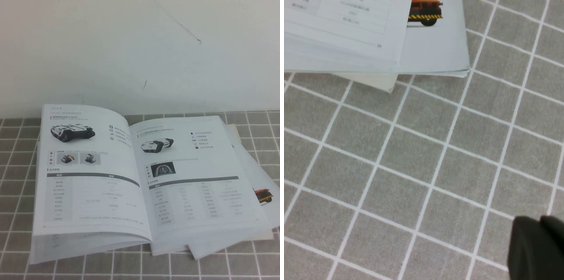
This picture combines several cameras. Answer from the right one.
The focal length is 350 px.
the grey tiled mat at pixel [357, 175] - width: 4 centimetres.
